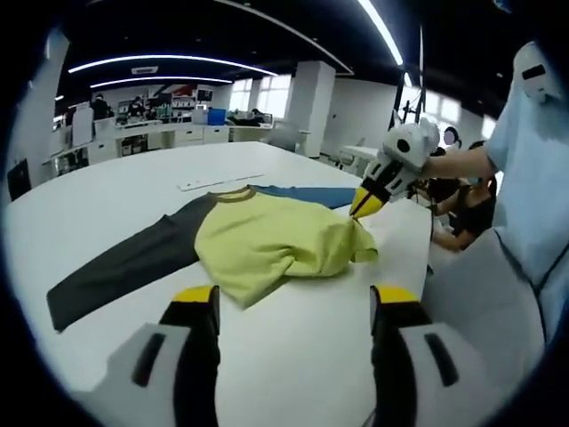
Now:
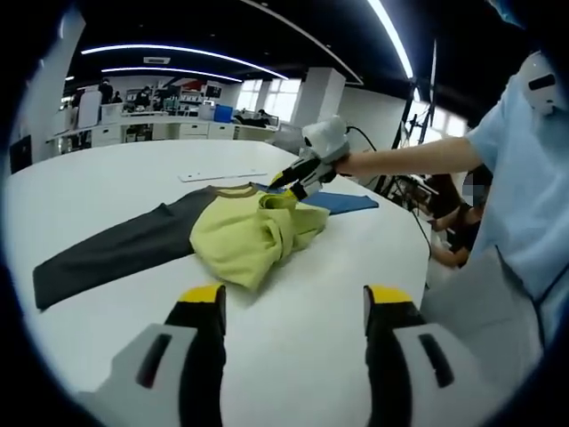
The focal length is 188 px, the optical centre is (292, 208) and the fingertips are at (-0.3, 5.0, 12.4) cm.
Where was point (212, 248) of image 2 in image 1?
[216, 254]
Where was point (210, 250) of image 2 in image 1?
[214, 256]
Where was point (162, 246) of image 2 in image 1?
[168, 257]
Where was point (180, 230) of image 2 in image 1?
[184, 240]
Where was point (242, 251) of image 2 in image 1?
[245, 255]
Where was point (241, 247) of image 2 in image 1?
[244, 252]
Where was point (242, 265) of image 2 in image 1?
[247, 270]
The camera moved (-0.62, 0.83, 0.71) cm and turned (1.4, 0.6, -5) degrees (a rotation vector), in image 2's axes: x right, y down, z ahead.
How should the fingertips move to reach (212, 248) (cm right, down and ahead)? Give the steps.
Match in image 1: (216, 254)
Lens distortion: small
With the camera's turn undone = (216, 254) rotated by (-1.4, -0.6, 5) degrees = (209, 252)
Shift in y = 252 - 248 = 4 px, too small to triangulate
Depth ≈ 24.6 cm
Right of the camera ≈ -11.5 cm
Down from the camera ≈ 5.8 cm
Offset = (right, down, depth) - fingertips = (-11.5, 5.8, 24.6) - (-0.3, 5.0, 12.4) = (-11.2, 0.8, 12.2) cm
Would closing now pinch that exact spot? no
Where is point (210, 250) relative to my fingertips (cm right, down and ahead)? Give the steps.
Match in image 1: (214, 256)
Lens distortion: small
With the camera's turn undone = (214, 256) rotated by (-1.4, -0.6, 5) degrees = (207, 254)
Shift in y = 254 - 250 = 4 px, too small to triangulate
Depth ≈ 24.2 cm
Right of the camera ≈ -11.6 cm
Down from the camera ≈ 6.0 cm
Offset = (right, down, depth) - fingertips = (-11.6, 6.0, 24.2) - (-0.3, 5.0, 12.4) = (-11.3, 1.0, 11.8) cm
Would closing now pinch that exact spot? no
